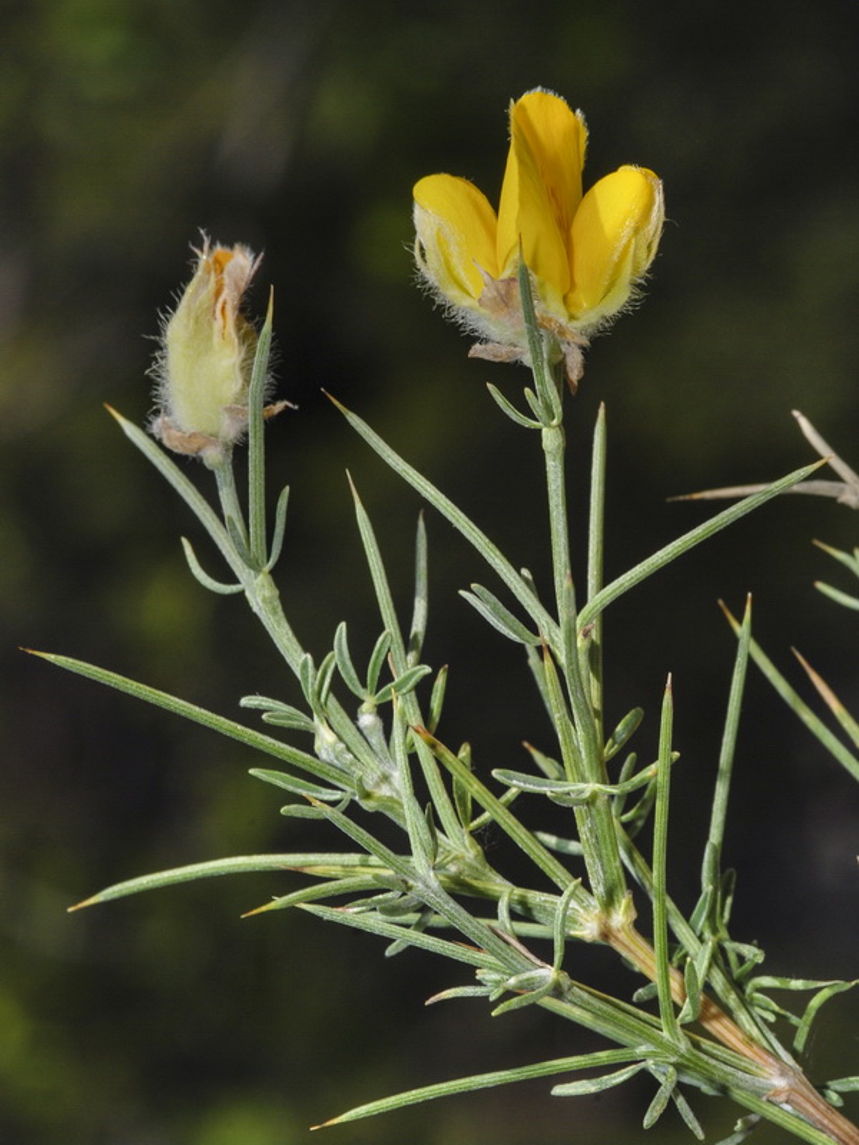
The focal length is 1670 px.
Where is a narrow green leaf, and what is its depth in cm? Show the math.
Location: (662, 870)
Opposite edges: (667, 681), (673, 1039)
Size in pixels = √((673 − 667)² + (1039 − 681)²) = 358 px
True size ≈ 2.0 cm
Depth = focal length × true size ÷ size in pixels = 1670 × 2.0 ÷ 358 = 9.3 cm
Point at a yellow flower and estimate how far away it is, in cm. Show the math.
Location: (543, 231)
Opposite edges: (440, 299), (643, 168)
Size in pixels = √((643 − 440)² + (299 − 168)²) = 242 px
True size ≈ 1.5 cm
Depth = focal length × true size ÷ size in pixels = 1670 × 1.5 ÷ 242 = 10.4 cm
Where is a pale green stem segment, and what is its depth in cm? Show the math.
Location: (576, 639)
Opposite edges: (524, 266), (610, 913)
Size in pixels = √((610 − 524)² + (913 − 266)²) = 653 px
True size ≈ 3.7 cm
Depth = focal length × true size ÷ size in pixels = 1670 × 3.7 ÷ 653 = 9.5 cm
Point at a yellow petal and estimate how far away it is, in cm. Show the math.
Location: (541, 186)
Opposite edges: (537, 275), (547, 92)
Size in pixels = √((547 − 537)² + (275 − 92)²) = 183 px
True size ≈ 1.1 cm
Depth = focal length × true size ÷ size in pixels = 1670 × 1.1 ÷ 183 = 10.0 cm
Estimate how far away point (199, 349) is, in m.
0.109
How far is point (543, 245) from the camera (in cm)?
9.8
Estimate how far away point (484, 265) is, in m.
0.102
